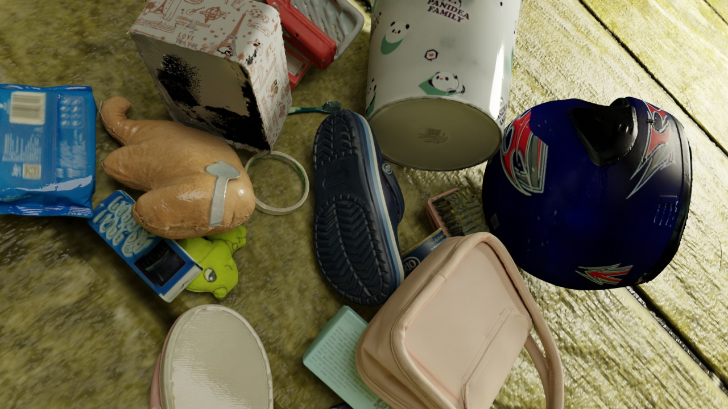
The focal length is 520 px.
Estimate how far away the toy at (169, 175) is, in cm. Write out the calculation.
Edges: (101, 104), (249, 217)
True size ≈ 20.4 cm
Apparent size = sqrt((249 - 101)^2 + (217 - 104)^2) = 186 px
Depth = focal length * true size / apparent size = 520 * 20.4 / 186 = 57.0 cm
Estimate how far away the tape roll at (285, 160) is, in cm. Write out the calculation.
Edges: (245, 171), (306, 172)
True size ≈ 7.6 cm
Apparent size = sqrt((306 - 245)^2 + (172 - 171)^2) = 61 px
Depth = focal length * true size / apparent size = 520 * 7.6 / 61 = 64.8 cm
